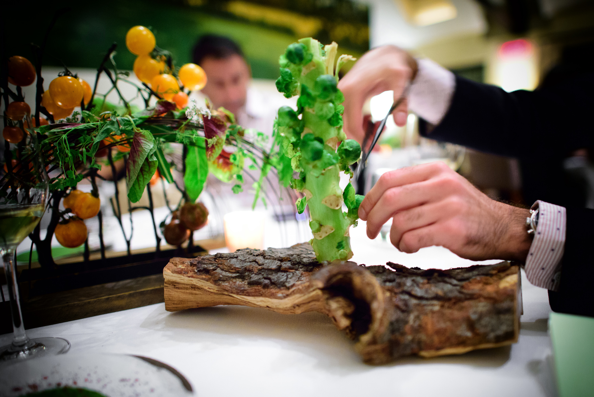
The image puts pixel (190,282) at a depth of fourteen inches.
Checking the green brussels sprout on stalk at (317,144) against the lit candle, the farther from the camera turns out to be the lit candle.
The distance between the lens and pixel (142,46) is seventeen inches.
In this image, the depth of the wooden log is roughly twelve inches.
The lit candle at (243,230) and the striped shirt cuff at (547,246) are fifteen inches apart.
